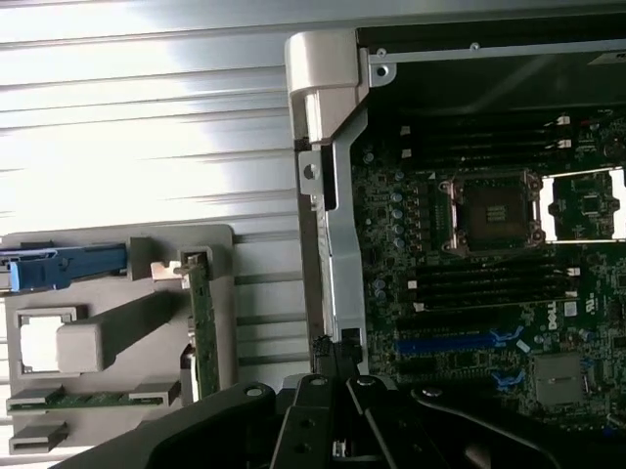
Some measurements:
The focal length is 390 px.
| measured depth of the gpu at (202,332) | 30.6 centimeters |
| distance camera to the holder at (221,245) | 36.6 centimeters |
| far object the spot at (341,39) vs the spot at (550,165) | the spot at (550,165) |
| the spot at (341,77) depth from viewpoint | 20.1 centimeters |
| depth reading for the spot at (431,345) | 35.5 centimeters |
